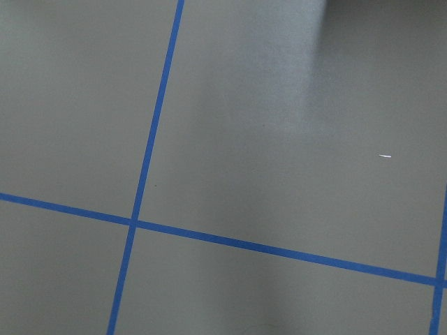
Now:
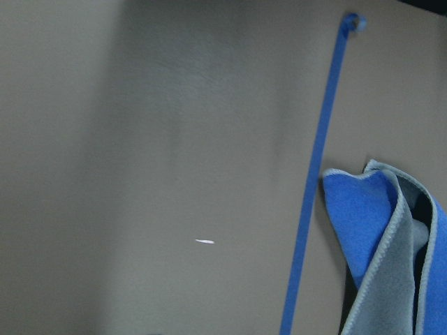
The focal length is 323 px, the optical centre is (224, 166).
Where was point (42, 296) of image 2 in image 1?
[288, 186]
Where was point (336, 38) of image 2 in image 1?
out of view
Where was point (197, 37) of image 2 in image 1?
[369, 32]
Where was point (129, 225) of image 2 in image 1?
[335, 146]
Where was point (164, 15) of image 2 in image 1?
[347, 22]
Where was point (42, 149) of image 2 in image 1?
[283, 105]
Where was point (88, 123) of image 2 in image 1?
[307, 89]
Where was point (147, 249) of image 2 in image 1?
[347, 160]
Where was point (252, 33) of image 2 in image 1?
[405, 24]
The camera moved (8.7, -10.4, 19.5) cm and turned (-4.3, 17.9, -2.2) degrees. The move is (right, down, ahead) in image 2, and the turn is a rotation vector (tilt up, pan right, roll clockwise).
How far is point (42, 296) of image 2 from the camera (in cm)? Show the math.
In image 1: (288, 186)
Lens distortion: small
With the camera's turn undone = (288, 186) rotated by (4.3, -17.9, 2.2) degrees = (186, 162)
Shift in x = 186 - 42 = 144 px
Pixels from centre = 186 - 224 = -38 px
Depth = (focal length * move right - pixels from centre * move ahead) / shift = (323 * 8.7 - (-38) * 19.5) / 144 = (2810.1 - (-741)) / 144 = 3551.1 / 144 = 24.7 cm
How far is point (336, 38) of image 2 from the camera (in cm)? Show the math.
In image 1: out of view, so can't triangulate
Estimated depth ≈ 30.0 cm
